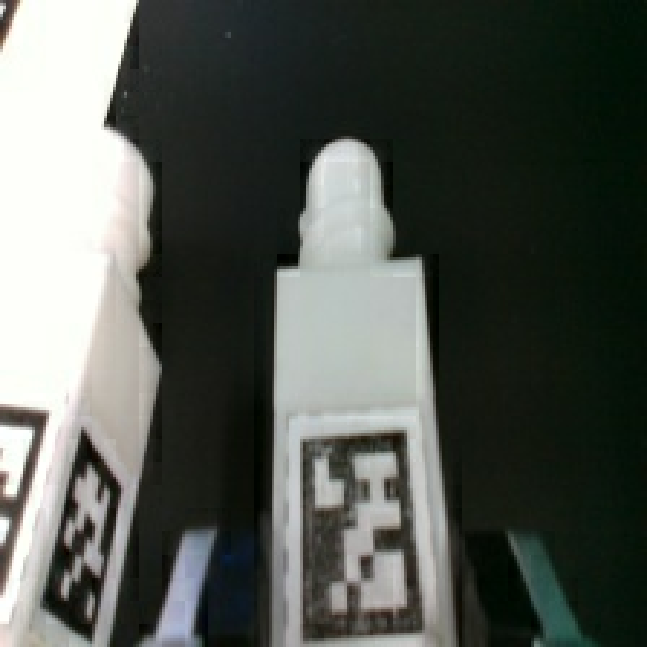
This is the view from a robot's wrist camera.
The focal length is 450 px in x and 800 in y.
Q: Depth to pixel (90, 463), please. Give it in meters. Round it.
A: 0.09 meters.
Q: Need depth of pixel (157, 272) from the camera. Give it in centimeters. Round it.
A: 13 centimeters.
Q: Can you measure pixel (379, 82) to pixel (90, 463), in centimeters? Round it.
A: 11 centimeters.
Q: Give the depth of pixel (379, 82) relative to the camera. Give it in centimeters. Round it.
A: 15 centimeters.
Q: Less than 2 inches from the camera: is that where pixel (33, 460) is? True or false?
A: False.
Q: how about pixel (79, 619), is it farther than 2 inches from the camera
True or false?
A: True.
